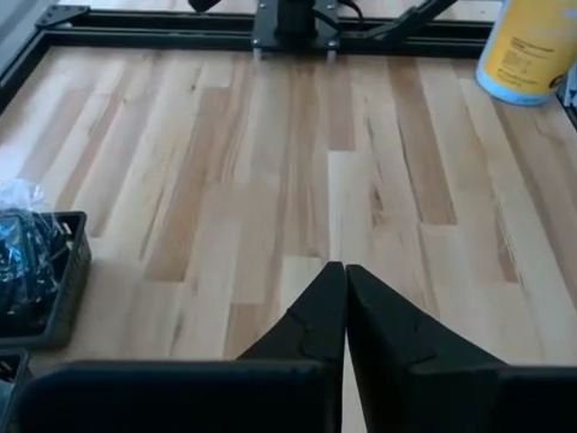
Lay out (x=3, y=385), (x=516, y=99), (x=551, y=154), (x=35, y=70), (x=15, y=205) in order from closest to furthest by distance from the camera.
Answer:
(x=3, y=385) < (x=15, y=205) < (x=551, y=154) < (x=516, y=99) < (x=35, y=70)

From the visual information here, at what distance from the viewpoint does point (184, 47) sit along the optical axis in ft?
1.973

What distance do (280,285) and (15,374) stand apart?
206 millimetres

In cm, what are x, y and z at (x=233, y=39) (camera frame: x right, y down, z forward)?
(-8.1, -26.6, 58.9)

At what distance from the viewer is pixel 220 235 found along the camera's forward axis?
397mm

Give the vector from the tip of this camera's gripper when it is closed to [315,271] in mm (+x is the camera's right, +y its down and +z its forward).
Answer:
(11, 32, 261)

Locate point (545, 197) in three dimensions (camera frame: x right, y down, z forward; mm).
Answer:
(286, -21, 418)

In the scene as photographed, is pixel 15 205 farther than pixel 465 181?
No

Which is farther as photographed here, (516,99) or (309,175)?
(516,99)

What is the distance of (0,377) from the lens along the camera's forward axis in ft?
0.898

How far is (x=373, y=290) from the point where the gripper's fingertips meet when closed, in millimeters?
24

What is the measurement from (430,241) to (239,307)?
0.653 ft

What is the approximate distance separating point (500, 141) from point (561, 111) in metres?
0.122

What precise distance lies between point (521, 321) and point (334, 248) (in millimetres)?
180

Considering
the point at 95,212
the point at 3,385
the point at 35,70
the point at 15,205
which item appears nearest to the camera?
the point at 3,385

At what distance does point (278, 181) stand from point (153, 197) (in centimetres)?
13.6

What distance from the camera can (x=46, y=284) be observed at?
0.333 meters

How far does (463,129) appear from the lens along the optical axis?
1.597 ft

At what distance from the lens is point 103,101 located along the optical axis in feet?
1.734

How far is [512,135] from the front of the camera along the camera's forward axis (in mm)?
479

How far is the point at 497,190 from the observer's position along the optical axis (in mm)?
425

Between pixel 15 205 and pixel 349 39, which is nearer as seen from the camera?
pixel 15 205

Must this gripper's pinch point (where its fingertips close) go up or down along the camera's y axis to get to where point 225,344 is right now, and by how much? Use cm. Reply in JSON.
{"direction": "down", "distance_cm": 8.8}

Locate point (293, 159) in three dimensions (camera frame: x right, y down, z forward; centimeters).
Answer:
(0.7, -6.7, 45.9)

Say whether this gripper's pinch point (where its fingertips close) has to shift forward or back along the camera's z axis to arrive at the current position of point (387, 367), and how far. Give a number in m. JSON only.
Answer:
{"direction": "back", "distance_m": 0.043}

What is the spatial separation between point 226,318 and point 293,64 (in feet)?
1.298

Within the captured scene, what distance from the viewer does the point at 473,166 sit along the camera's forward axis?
448 millimetres
